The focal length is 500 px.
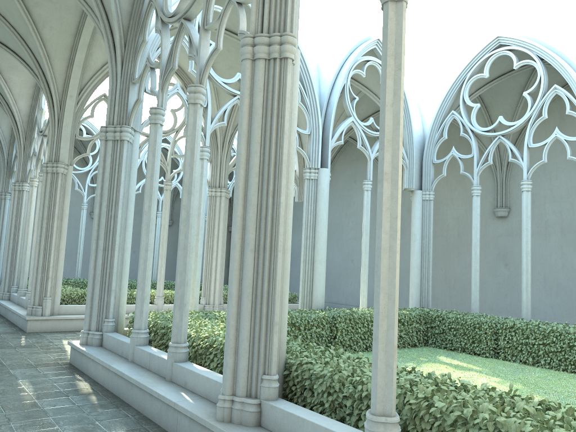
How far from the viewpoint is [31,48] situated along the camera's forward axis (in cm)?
1215

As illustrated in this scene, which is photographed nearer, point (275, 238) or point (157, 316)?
point (275, 238)

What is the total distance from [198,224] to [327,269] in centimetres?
1393

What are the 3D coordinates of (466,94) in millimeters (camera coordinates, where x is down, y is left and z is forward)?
(-3176, -4664, 13068)

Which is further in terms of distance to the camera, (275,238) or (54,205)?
(54,205)

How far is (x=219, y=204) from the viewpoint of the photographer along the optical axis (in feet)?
49.2

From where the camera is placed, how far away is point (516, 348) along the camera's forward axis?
1038 centimetres

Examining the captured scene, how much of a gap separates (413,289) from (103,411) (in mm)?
9345

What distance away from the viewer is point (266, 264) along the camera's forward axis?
4.67m

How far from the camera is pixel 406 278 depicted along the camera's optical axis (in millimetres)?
19227

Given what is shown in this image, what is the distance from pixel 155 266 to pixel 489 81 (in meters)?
15.7

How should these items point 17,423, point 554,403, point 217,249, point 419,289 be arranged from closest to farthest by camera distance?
1. point 554,403
2. point 17,423
3. point 419,289
4. point 217,249

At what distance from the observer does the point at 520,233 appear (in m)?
15.8

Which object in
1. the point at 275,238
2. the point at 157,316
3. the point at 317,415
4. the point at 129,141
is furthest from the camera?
the point at 129,141

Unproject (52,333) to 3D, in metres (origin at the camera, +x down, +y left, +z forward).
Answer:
(2.73, 5.46, 11.54)

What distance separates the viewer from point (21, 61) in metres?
12.9

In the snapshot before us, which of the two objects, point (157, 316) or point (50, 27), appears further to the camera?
point (50, 27)

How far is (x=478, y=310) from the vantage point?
12.2 metres

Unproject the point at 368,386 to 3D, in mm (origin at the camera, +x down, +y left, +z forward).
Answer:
(1379, -650, 4042)

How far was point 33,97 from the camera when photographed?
1570 cm

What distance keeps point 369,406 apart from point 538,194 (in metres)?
13.4

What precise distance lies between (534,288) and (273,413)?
1336cm

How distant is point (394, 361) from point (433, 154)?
11.1m
